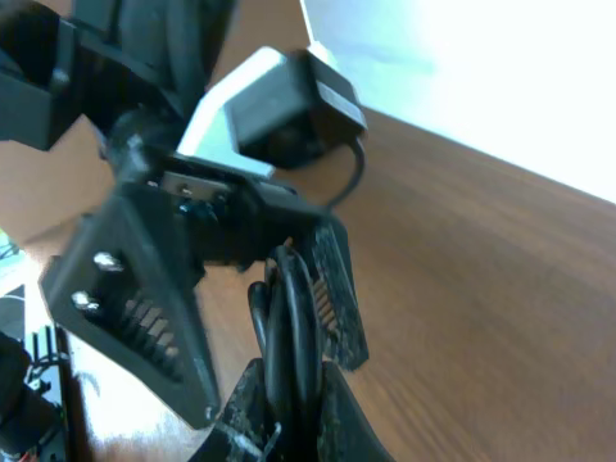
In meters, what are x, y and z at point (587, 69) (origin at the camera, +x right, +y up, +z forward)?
(0.347, 0.200, 0.516)

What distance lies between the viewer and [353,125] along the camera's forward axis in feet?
0.556

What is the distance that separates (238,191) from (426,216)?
49.6cm

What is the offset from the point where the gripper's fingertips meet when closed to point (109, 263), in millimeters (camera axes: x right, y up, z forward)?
(-67, 23, 48)

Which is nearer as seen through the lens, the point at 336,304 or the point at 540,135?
the point at 336,304

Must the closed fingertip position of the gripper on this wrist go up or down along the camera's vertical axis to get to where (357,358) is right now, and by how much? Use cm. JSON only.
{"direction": "down", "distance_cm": 2.9}

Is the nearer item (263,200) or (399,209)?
(263,200)

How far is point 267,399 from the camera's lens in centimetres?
7.9

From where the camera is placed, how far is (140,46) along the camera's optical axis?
0.665 feet

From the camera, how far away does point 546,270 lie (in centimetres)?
51.7

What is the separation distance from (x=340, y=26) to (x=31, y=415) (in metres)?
0.883

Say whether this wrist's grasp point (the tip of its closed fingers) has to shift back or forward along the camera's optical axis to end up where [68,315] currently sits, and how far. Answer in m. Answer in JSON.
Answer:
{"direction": "forward", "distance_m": 0.056}

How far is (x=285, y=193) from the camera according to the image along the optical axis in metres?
0.224

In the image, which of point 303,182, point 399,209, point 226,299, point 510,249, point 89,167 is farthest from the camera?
point 89,167

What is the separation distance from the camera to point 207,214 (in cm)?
19.5

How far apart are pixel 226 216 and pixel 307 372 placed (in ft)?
0.412

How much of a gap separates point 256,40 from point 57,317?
953 millimetres

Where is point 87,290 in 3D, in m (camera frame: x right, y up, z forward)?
(-0.080, -0.022, 0.150)

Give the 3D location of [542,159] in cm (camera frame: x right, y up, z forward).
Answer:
(35.9, 10.9, 63.8)

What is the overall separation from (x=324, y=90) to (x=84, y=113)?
15.0 cm

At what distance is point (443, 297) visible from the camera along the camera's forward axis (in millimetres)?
525

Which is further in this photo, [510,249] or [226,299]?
[226,299]

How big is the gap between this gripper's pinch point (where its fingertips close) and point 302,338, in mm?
12

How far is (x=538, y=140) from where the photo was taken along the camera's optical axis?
0.628 m

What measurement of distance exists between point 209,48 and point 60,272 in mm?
137

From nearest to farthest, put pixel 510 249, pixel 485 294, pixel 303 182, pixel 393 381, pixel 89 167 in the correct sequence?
pixel 393 381 < pixel 485 294 < pixel 510 249 < pixel 303 182 < pixel 89 167

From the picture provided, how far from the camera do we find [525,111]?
62.0cm
